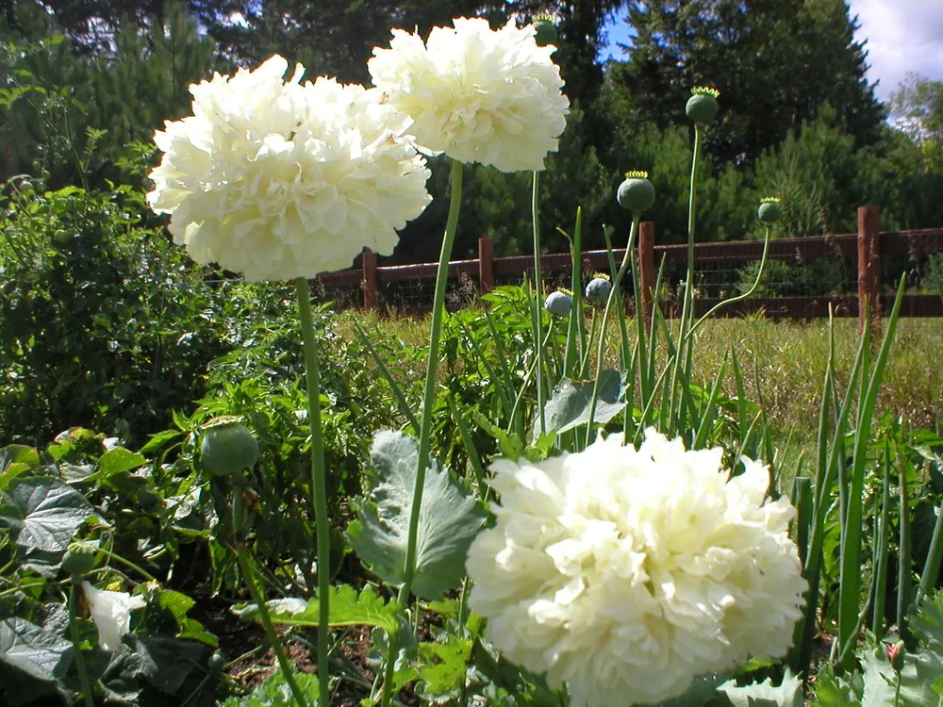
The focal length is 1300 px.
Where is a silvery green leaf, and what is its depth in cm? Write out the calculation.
Location: (394, 514)
Edges: (381, 433), (441, 597)
Apparent span = sqrt((441 - 381)^2 + (597 - 433)^2) = 175 px
Real span: about 9.9 cm
Distance from the camera = focal length * real span / apparent span = 1300 * 9.9 / 175 = 73.5 cm
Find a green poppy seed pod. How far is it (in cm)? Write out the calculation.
Location: (227, 447)
Edges: (216, 419), (238, 472)
Apparent span = sqrt((238 - 216)^2 + (472 - 419)^2) = 57 px
Real span: about 3.0 cm
Distance from the camera = focal length * real span / apparent span = 1300 * 3.0 / 57 = 68.4 cm
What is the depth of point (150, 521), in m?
1.10
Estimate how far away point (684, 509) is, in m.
0.58
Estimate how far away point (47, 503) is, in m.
0.89
